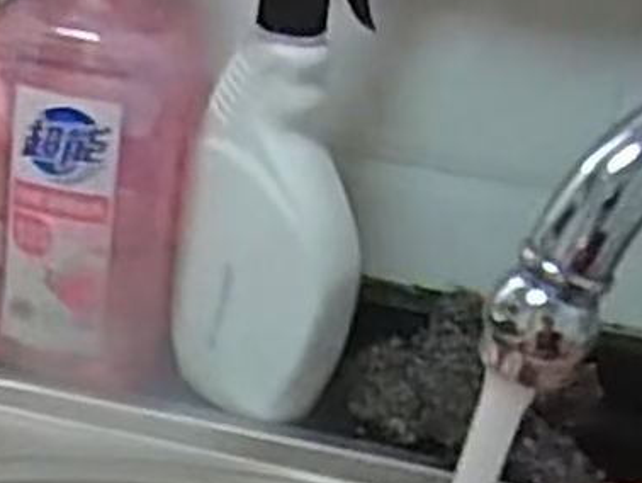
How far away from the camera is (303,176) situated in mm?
560

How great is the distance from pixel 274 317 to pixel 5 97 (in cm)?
15.3

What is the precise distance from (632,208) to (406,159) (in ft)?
0.94

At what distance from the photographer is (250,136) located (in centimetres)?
56.0

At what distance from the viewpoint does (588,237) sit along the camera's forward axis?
34.2 cm

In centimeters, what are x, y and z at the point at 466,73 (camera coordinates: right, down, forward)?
(6.7, -7.8, 61.2)

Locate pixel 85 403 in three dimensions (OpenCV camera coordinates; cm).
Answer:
(-11.0, 7.6, 60.6)

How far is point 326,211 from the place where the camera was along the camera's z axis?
567mm

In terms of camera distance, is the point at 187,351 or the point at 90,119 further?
the point at 187,351

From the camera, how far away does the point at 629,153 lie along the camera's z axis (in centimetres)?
34.3

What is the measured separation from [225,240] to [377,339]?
8.8cm

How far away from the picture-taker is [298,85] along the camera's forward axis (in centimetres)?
54.8

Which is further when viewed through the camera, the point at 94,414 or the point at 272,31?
the point at 94,414

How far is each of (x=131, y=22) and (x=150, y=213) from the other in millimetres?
85

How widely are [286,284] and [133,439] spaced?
10.9 centimetres

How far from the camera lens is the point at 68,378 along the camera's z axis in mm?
606

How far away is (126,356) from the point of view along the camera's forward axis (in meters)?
0.60

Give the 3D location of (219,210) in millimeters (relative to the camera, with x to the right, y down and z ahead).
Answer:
(-45, -14, 582)

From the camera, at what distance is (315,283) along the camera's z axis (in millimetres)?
572

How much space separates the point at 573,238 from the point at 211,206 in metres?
0.27
